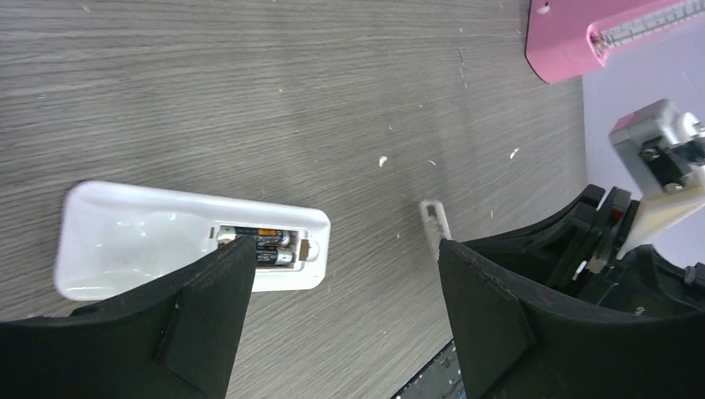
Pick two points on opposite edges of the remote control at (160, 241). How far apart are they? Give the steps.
Physical span: about 12.8 cm
Endpoints: (59, 241), (328, 241)
Span in pixels = 328 - 59 = 269 px
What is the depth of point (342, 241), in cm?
25.4
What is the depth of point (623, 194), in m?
0.218
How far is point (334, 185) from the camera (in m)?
0.247
